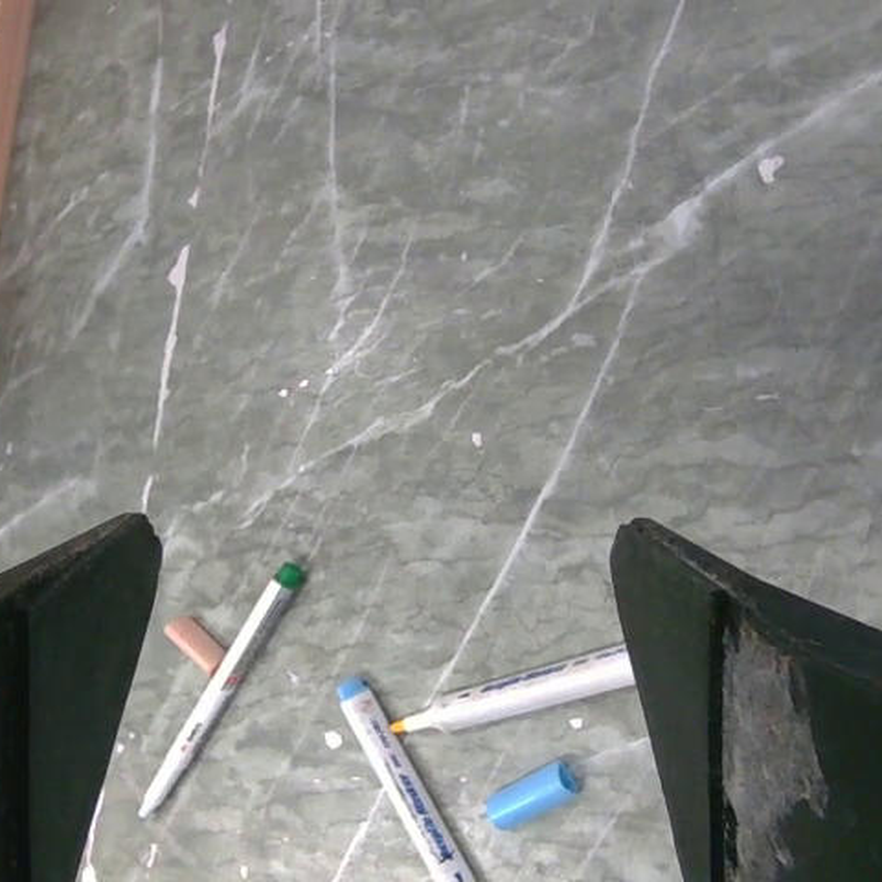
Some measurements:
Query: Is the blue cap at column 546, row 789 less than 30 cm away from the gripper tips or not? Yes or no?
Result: yes
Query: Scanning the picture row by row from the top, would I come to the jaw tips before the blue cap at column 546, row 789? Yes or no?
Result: yes
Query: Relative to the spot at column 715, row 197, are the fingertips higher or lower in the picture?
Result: lower
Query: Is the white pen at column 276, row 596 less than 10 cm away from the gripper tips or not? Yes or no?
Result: no
